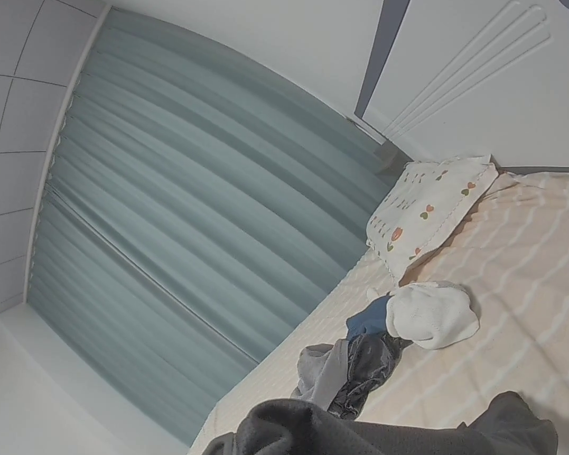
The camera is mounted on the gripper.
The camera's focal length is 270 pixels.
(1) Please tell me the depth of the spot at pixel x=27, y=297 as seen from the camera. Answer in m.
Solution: about 2.400 m
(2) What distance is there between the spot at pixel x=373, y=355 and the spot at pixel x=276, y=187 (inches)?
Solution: about 52.5 in
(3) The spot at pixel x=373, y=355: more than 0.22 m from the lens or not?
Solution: yes
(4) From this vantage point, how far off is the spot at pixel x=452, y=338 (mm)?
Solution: about 430 mm
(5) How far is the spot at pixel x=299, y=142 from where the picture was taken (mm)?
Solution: about 1693 mm
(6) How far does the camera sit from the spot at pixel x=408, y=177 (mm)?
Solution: about 1170 mm
